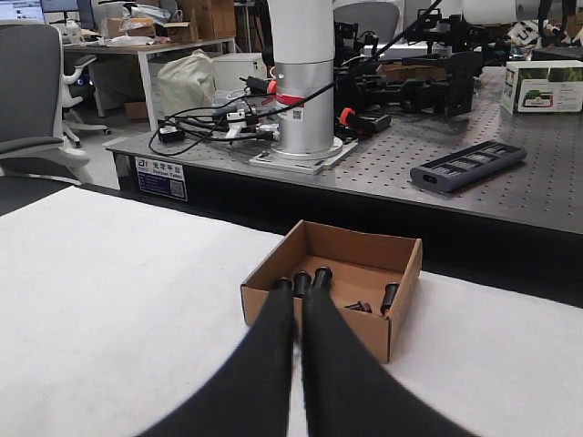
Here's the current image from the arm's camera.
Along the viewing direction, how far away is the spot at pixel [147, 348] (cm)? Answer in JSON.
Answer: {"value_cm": 44.2}
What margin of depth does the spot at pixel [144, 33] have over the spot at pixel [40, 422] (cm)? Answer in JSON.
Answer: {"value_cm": 316.9}
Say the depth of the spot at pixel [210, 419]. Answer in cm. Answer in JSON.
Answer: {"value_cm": 6.3}
